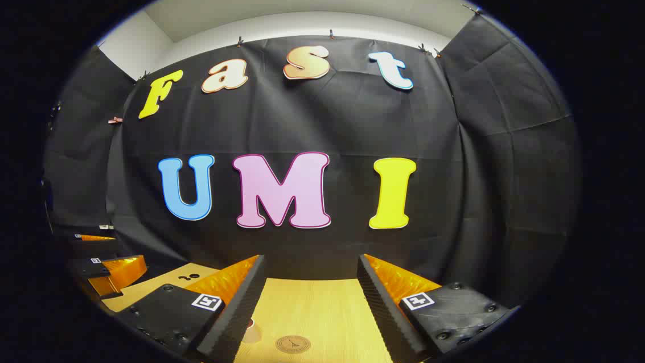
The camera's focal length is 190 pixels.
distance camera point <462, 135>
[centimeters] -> 61.3
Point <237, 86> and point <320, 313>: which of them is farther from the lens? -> point <237, 86>
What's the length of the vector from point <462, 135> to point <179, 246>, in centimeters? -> 145.3
